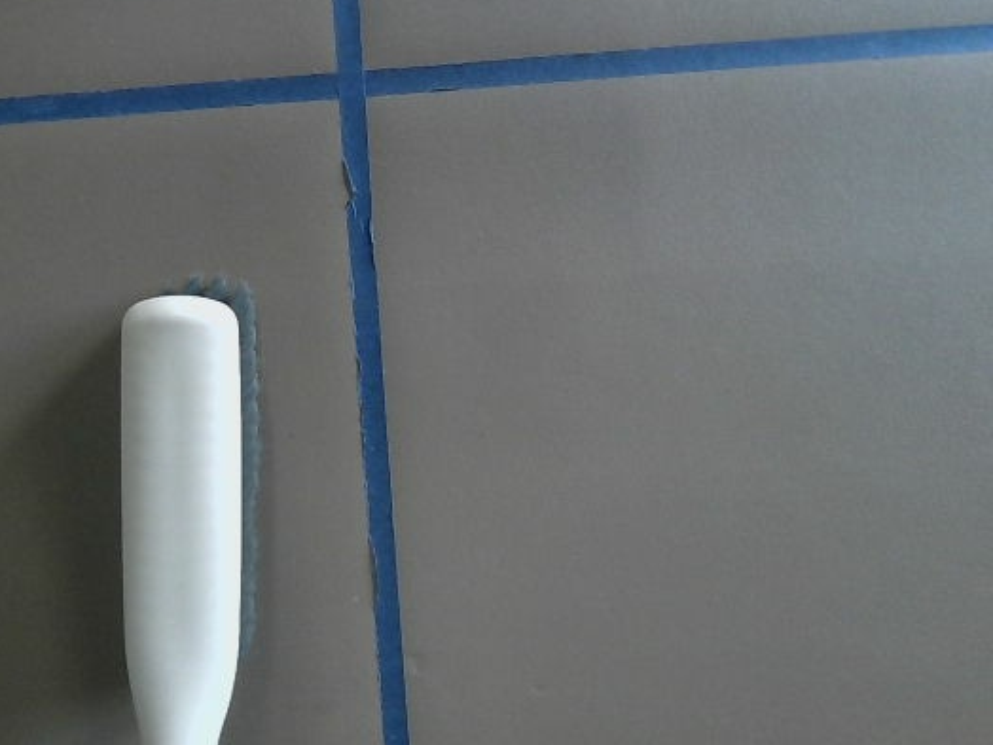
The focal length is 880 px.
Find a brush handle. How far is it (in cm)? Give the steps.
Pixel: (182, 490)
Edge pixels: (124, 535), (239, 535)
Apparent span = 239 - 124 = 115 px
Real span ≈ 3.8 cm
Depth = focal length · real span / apparent span = 880 · 3.8 / 115 = 29.1 cm
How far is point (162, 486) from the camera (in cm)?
28.7
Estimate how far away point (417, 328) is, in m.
0.340
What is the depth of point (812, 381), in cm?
33.7
